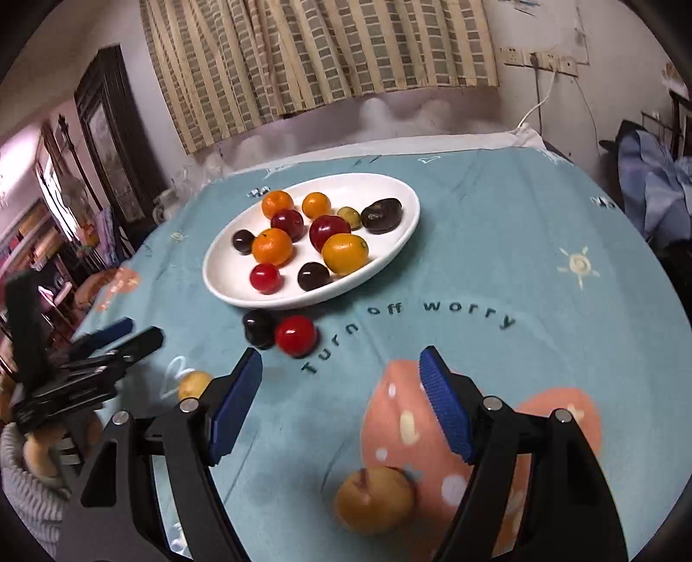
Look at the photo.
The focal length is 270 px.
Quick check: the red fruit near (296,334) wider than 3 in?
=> no
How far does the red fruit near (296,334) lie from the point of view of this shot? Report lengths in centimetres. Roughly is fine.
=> approx. 19 cm
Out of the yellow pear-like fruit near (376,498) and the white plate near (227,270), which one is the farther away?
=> the white plate
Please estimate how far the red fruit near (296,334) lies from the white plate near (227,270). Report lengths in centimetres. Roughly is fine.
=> approx. 16 cm
